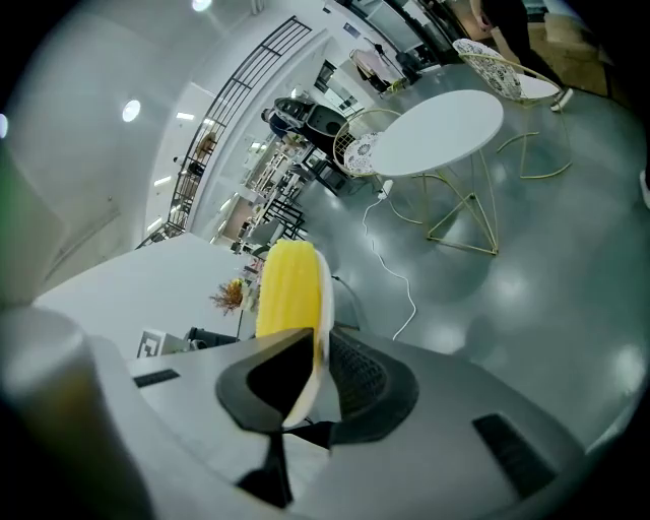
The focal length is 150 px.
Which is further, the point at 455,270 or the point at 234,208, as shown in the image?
the point at 234,208

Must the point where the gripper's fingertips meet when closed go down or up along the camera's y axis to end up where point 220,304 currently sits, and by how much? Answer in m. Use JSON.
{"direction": "down", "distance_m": 0.260}

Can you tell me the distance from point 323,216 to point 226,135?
151.21 inches

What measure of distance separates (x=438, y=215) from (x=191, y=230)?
21.266 ft

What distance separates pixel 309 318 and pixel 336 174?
2.53 metres

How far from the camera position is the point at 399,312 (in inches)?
33.38

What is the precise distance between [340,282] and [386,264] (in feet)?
1.57

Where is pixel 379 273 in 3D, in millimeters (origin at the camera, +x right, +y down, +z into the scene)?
(401, 121, 1094)

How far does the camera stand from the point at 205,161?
354.0 centimetres

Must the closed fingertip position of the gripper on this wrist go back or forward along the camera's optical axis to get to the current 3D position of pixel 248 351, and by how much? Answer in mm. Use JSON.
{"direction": "back", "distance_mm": 38}

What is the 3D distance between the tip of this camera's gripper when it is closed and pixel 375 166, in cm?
57.6

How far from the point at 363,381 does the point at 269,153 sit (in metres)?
5.19

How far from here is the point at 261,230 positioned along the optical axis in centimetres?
200.0

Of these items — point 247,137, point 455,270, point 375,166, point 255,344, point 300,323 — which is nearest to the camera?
point 255,344

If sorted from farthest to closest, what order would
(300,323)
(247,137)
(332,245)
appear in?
(247,137) → (332,245) → (300,323)

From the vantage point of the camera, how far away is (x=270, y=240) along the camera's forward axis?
212.5 centimetres

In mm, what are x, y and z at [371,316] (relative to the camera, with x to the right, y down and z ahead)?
(319, 408, 998)

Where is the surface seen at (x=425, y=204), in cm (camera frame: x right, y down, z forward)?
(73.8, -38.8, 98.5)

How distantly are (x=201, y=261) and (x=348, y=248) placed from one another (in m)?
2.95

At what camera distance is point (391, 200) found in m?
1.29

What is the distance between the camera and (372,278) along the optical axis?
1.13m

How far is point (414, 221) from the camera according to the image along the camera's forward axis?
1010mm

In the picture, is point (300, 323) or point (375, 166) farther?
point (375, 166)

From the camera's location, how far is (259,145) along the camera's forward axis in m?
3.70

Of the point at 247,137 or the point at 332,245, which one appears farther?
the point at 247,137

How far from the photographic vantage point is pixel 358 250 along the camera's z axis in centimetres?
138.9

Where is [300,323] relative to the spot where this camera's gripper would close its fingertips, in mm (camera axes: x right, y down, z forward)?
(-12, -2, 6)
